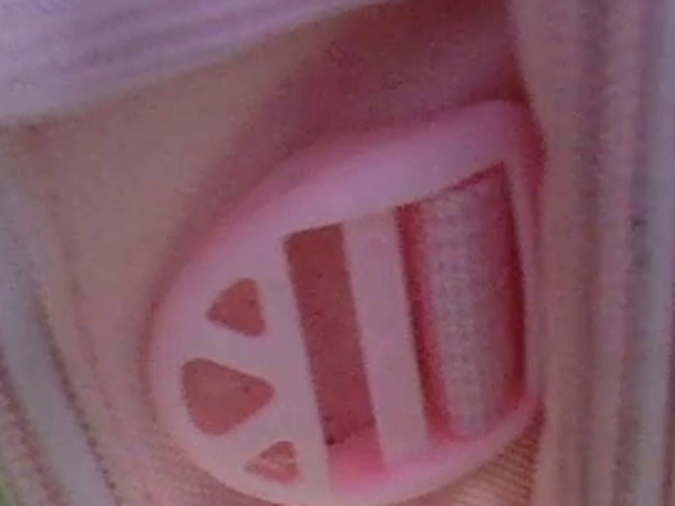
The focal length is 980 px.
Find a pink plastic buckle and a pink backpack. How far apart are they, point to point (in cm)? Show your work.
Pink plastic buckle: at (343, 350), depth ≈ 8.7 cm
Pink backpack: at (505, 226), depth ≈ 8.8 cm
Gap in the image plane ≈ 1.8 cm
Depth gap = 8.8 - 8.7 = 0.1 cm
Total distance = √(gap in the image plane² + depth gap²) = √(1.8² + 0.1²) = 1.8 cm
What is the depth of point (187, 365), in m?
0.083
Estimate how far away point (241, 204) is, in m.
0.080
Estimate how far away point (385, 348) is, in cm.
8.8
